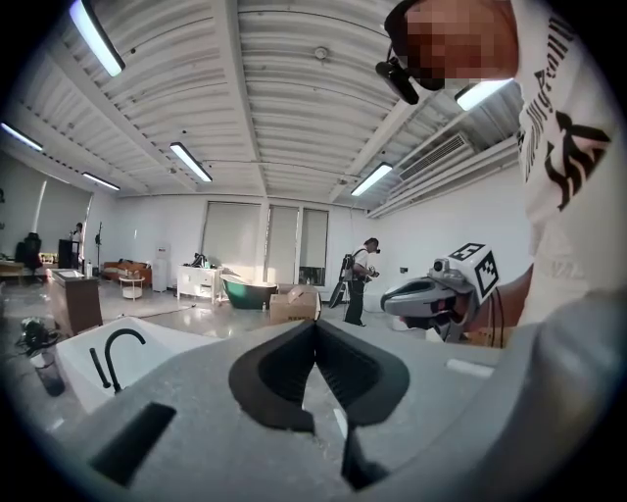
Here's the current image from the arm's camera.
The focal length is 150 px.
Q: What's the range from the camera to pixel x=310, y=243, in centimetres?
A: 421.4 centimetres
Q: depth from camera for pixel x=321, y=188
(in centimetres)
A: 359.9 centimetres
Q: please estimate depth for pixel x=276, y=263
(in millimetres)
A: 3958 millimetres
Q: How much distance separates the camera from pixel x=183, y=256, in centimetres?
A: 330.5 centimetres
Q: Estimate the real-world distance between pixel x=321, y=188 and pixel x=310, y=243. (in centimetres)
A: 154.5 centimetres
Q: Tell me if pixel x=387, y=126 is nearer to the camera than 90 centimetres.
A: no
